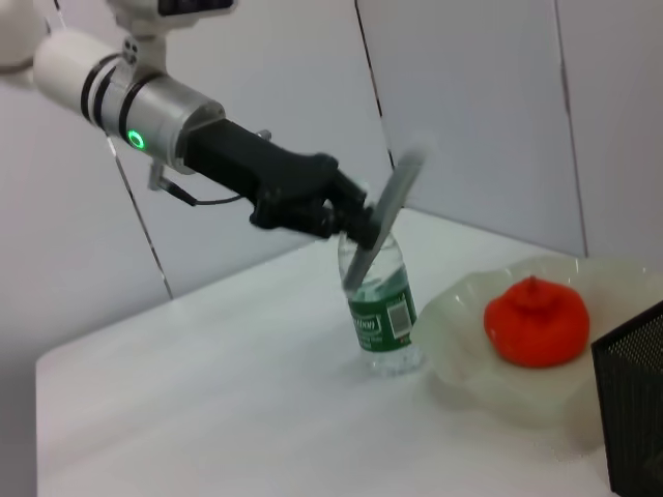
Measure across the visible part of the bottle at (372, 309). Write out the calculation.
Real span ≈ 5.7 cm
Edge pixels: (351, 314), (411, 300)
Span in pixels = √((411 - 351)² + (314 - 300)²) = 62 px
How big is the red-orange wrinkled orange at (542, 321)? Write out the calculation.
Real span ≈ 8.2 cm
Edge pixels: (494, 346), (582, 302)
Span in pixels = √((582 - 494)² + (346 - 302)²) = 98 px
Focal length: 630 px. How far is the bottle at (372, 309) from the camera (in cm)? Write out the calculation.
Distance = focal length × real span / span in pixels = 630 × 5.7 / 62 = 57.9 cm
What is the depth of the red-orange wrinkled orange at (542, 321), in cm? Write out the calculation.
Distance = focal length × real span / span in pixels = 630 × 8.2 / 98 = 52.7 cm
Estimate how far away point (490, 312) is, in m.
0.560
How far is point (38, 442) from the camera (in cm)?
64.6
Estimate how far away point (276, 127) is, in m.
0.941
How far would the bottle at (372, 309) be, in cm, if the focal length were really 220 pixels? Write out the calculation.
Distance = focal length × real span / span in pixels = 220 × 5.7 / 62 = 20.2 cm
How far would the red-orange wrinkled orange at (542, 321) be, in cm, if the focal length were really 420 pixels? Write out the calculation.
Distance = focal length × real span / span in pixels = 420 × 8.2 / 98 = 35.1 cm
